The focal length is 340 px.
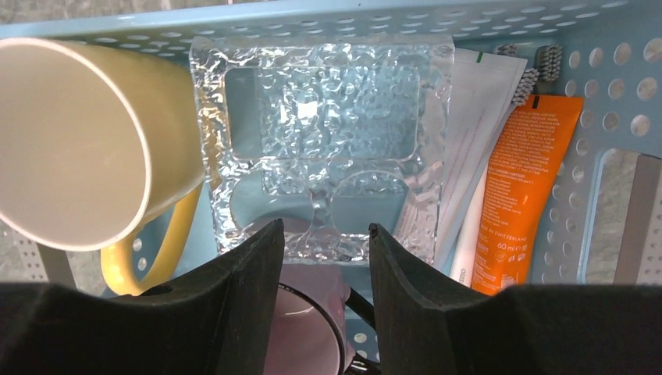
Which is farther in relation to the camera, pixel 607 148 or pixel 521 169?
pixel 521 169

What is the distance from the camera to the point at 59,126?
0.146 m

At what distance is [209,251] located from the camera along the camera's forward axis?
248mm

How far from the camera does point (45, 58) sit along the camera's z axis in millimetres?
121

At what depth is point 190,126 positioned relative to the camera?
0.488ft

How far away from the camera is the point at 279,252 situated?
13.5 centimetres

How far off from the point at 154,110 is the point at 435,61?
109 millimetres

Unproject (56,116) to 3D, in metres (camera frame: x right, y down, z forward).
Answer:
(-0.120, -0.030, 0.143)

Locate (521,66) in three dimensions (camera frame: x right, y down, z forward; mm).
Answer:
(98, -64, 179)

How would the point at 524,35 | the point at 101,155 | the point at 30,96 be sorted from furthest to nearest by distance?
the point at 524,35, the point at 101,155, the point at 30,96

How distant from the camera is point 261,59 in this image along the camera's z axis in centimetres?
13.3

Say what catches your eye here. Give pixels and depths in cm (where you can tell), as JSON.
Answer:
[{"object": "toothbrush", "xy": [470, 223], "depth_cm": 21.9}, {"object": "clear holder", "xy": [320, 117]}, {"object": "tube", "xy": [518, 180], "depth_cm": 19.3}]

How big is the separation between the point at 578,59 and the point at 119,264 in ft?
0.804

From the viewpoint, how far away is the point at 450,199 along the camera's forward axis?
19.8 cm

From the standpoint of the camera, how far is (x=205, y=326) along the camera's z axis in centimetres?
6.2

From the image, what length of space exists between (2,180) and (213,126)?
0.088 m

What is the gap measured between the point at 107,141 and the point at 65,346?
0.151 metres

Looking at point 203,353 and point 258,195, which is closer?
point 203,353
